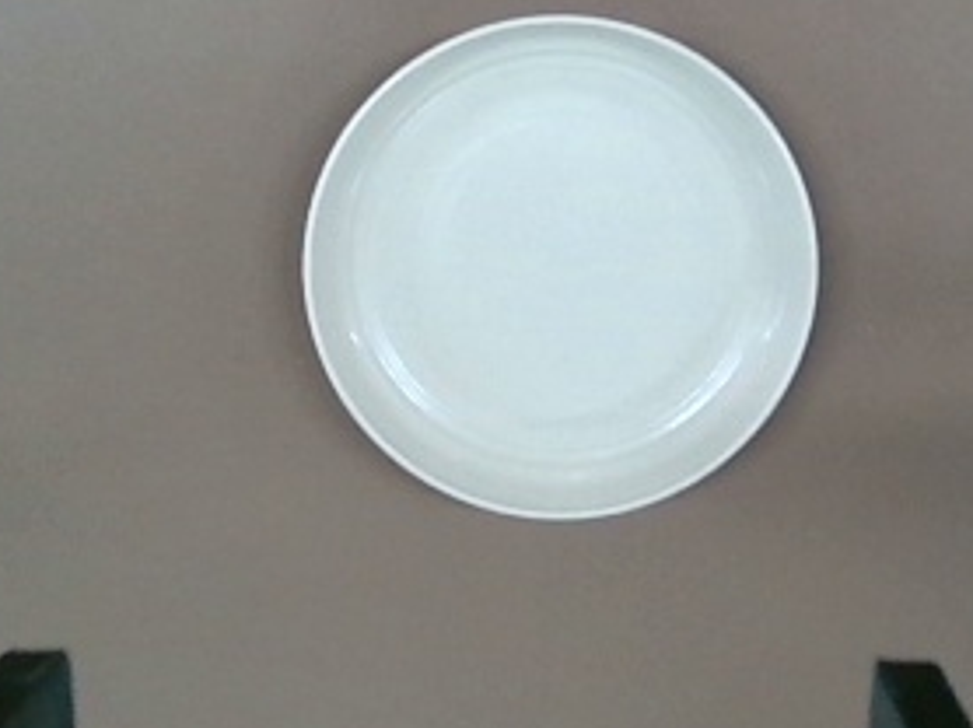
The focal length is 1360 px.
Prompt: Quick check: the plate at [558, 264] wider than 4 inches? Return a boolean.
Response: True

